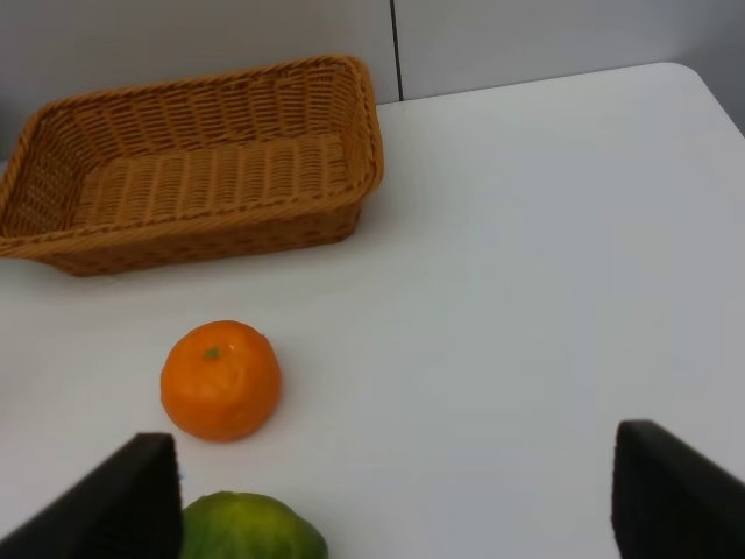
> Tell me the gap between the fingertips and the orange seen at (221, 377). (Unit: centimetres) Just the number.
30.5
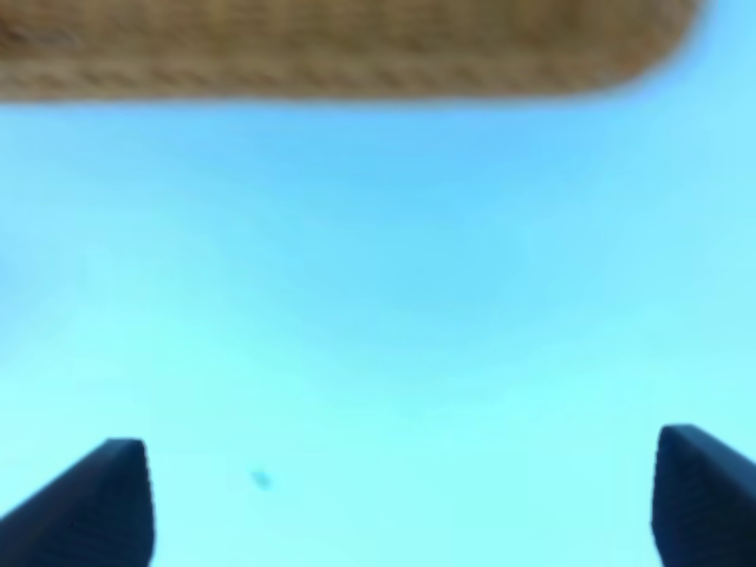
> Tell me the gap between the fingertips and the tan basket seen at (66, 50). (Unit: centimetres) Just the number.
22.6
